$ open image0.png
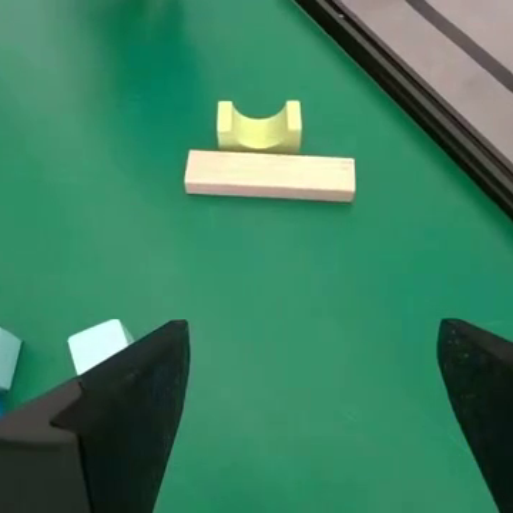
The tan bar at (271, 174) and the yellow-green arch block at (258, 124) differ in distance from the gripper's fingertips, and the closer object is the tan bar.
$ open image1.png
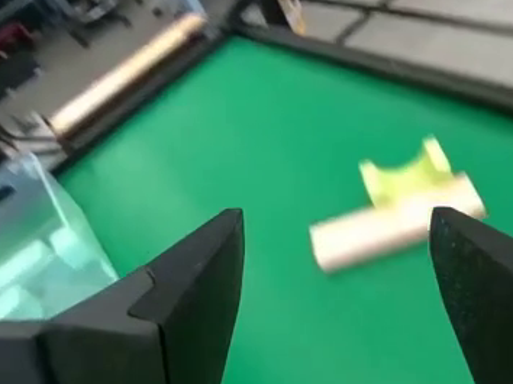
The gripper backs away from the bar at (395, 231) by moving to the left.
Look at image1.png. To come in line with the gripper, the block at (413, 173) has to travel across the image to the left.
